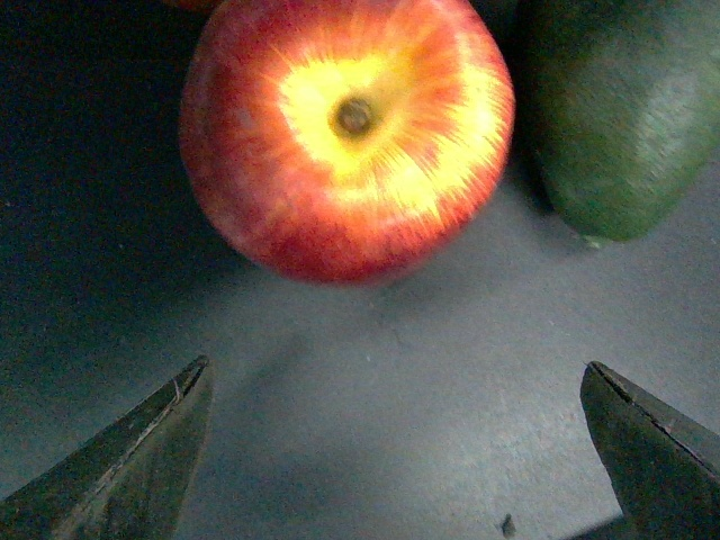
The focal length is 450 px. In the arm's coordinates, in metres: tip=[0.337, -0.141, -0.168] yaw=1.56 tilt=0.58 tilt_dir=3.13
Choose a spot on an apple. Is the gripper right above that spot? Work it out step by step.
Apple: at (347, 135)
Spot straight below the gripper: (381, 348)
Gap right in the picture ≈ -0.012 m
Gap up in the picture ≈ 0.049 m
Picture right, in the arm's axes = (cos(yaw), sin(yaw)) = (cos(1.56), sin(1.56)) = (0.011, 1.000)
Picture up, in the arm's axes = (-sin(yaw), cos(yaw)) = (-1.000, 0.011)
Move = gap right × picture right + gap up × picture up = -0.012 × (0.011, 1.000) + 0.049 × (-1.000, 0.011) = (-0.049, -0.011) m
Goal = tip + move = (0.337, -0.141) + (-0.049, -0.011) = (0.288, -0.152) m
Length of the move = √((-0.049)² + (-0.011)²) = 0.050 m
Lined up (within 0.02 m)? 0.050 ≥ 0.02, so no
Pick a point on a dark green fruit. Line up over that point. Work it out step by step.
Dark green fruit: at (624, 113)
Spot straight below the gripper: (381, 348)
Gap right in the picture ≈ 0.060 m
Gap up in the picture ≈ 0.067 m
Picture right, in the arm's axes = (cos(yaw), sin(yaw)) = (cos(1.56), sin(1.56)) = (0.011, 1.000)
Picture up, in the arm's axes = (-sin(yaw), cos(yaw)) = (-1.000, 0.011)
Move = gap right × picture right + gap up × picture up = 0.060 × (0.011, 1.000) + 0.067 × (-1.000, 0.011) = (-0.066, 0.061) m
Goal = tip + move = (0.337, -0.141) + (-0.066, 0.061) = (0.271, -0.080) m
Length of the move = √((-0.066)² + 0.061²) = 0.090 m
Lined up before the move (within 0.02 m)? 0.090 ≥ 0.02, so no
